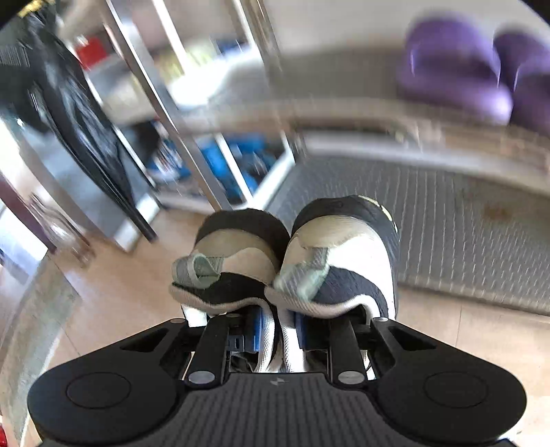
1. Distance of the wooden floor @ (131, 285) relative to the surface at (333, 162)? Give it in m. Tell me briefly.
Roughly 0.567 m in a straight line.
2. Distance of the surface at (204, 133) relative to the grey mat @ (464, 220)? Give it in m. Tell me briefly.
Roughly 0.433 m in a straight line.
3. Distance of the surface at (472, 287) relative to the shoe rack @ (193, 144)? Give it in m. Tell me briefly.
Roughly 0.440 m in a straight line.
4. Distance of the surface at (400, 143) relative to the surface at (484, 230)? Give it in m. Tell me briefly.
Roughly 0.251 m in a straight line.
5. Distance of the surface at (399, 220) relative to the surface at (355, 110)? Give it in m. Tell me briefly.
Roughly 0.280 m in a straight line.
